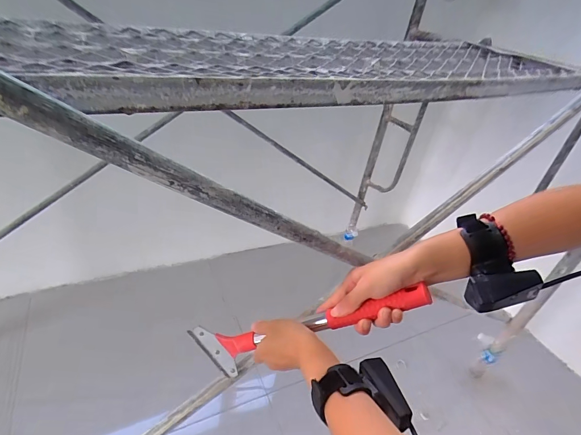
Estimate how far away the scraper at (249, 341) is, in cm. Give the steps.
Edge pixels: (199, 347), (432, 301)
True span ≈ 30.4 cm
Span in the image = √((432 − 199)² + (347 − 301)²) = 237 px
Focal length ≈ 340 px
Distance = focal length × true span ÷ span in the image = 340 × 30.4 ÷ 237 = 43.6 cm
